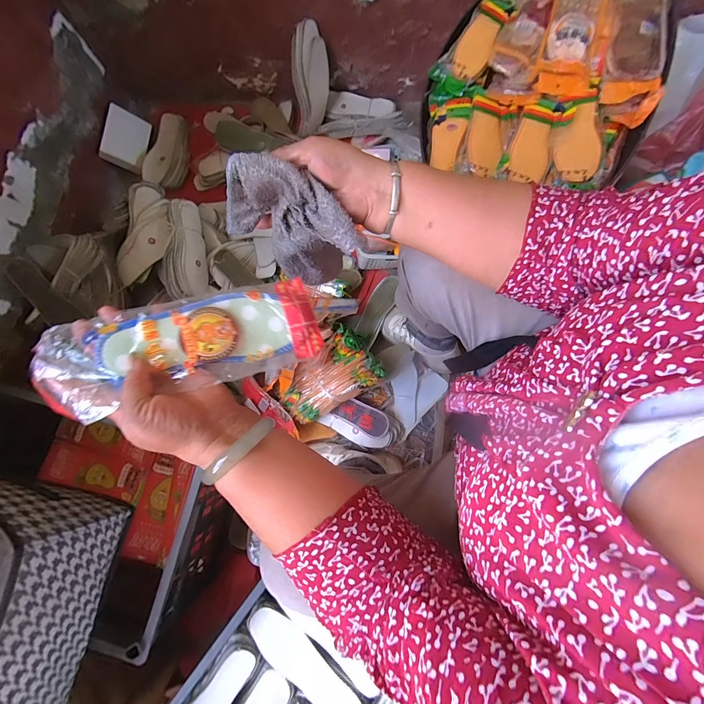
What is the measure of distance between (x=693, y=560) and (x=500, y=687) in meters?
0.112

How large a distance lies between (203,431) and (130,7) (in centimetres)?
114.2

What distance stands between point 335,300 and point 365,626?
616 millimetres

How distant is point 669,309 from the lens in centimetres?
17.9

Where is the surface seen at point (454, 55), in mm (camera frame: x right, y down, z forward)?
(187, -543, 594)

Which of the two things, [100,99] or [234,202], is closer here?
[234,202]

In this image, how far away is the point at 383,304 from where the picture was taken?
2.673ft

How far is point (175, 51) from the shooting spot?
2.932 feet

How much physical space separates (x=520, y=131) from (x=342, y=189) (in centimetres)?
42.1

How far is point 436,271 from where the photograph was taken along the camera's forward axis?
0.382 meters

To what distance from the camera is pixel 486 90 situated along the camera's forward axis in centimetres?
58.4

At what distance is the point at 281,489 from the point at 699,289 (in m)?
0.299

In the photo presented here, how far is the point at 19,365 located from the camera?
28.57 inches

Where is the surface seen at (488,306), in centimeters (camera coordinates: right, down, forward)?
(16.3, -5.4, 38.7)

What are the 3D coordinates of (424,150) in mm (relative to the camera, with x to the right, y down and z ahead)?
(137, -382, 617)

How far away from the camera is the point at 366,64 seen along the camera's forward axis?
0.883 m

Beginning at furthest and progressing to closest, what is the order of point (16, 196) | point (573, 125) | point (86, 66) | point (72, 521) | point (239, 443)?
point (86, 66), point (16, 196), point (573, 125), point (72, 521), point (239, 443)

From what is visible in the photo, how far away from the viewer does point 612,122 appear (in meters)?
0.525

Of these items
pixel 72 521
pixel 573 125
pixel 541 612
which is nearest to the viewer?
pixel 541 612

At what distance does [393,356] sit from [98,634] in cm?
69.7

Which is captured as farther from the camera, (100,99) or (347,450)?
(100,99)

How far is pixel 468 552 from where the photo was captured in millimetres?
252

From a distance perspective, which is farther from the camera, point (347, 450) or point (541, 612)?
point (347, 450)
